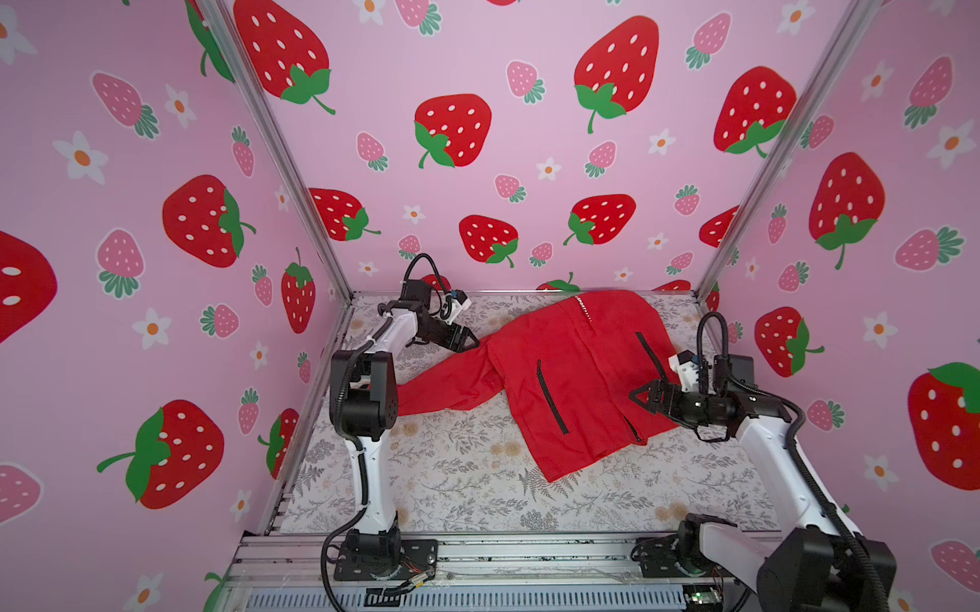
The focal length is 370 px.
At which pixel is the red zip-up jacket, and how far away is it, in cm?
(568, 371), 96.4 cm
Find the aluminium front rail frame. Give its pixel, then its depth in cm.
(291, 573), 73.5 cm
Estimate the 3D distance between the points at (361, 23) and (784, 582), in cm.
110.5
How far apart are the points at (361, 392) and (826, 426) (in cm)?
93.0
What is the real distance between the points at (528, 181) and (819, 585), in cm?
92.6
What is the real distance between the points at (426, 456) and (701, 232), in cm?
99.5
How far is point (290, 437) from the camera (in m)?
0.96
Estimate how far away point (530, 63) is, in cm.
78.3
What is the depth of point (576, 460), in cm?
86.7
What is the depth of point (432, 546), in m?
0.76
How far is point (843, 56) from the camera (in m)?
0.74
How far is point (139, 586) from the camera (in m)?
0.56
